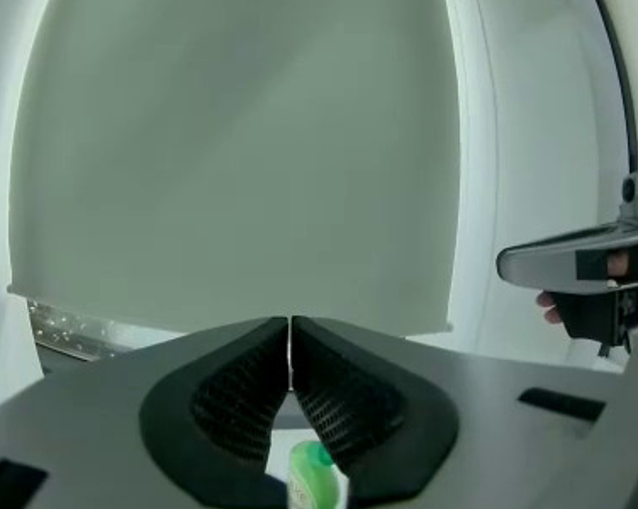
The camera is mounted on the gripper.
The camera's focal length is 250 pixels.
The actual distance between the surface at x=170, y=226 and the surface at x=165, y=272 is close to 2.8 inches.
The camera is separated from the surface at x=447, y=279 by 16.2 inches.
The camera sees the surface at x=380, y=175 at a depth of 13.8 inches.
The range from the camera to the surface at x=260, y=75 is 11.3 inches.
